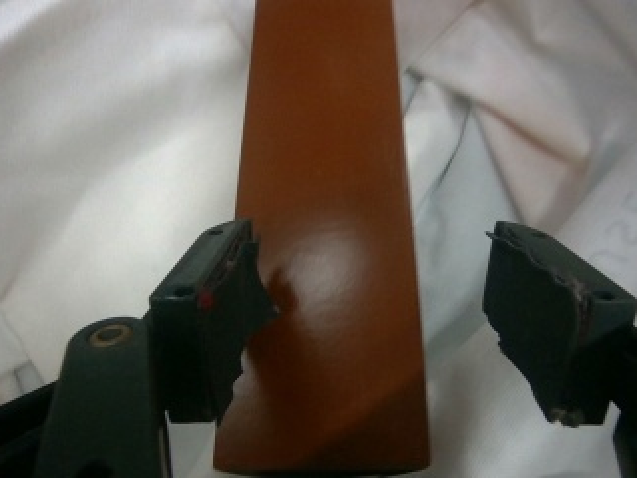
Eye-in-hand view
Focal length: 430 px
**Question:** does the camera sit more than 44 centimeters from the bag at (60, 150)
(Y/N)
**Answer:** N.

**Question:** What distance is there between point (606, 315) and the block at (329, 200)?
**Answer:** 8.1 centimeters.

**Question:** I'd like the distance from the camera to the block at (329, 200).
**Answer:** 13.2 centimeters.

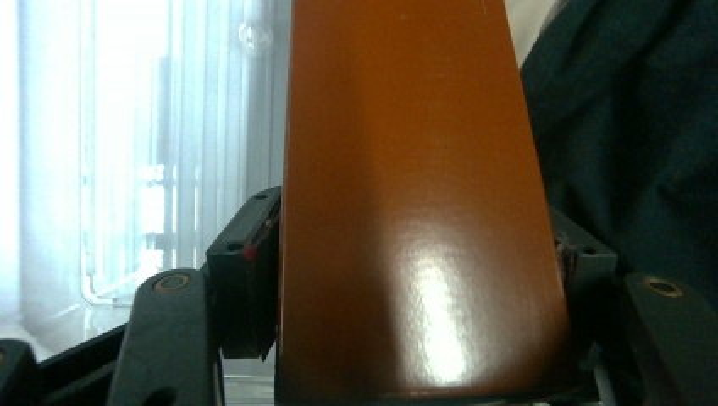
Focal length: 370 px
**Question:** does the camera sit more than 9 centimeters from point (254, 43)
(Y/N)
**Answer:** Y.

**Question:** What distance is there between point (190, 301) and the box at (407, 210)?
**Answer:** 4.4 centimeters.

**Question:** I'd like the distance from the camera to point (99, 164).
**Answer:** 17.2 centimeters.

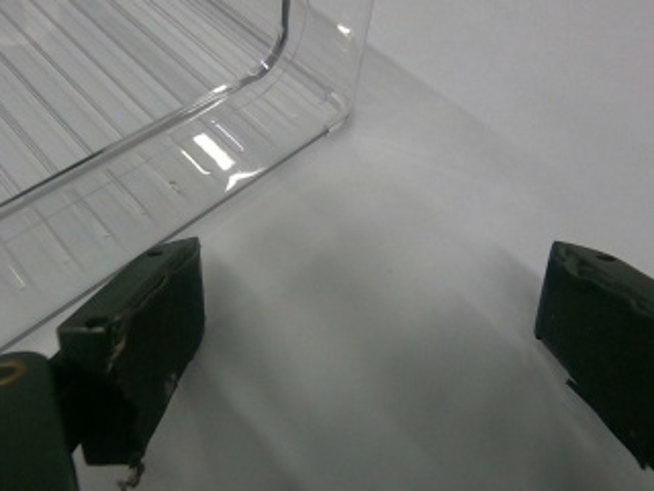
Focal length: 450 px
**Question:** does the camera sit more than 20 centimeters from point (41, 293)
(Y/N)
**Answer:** N.

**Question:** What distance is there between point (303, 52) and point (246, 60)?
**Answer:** 2.1 centimeters.

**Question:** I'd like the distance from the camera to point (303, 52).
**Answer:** 15.7 centimeters.

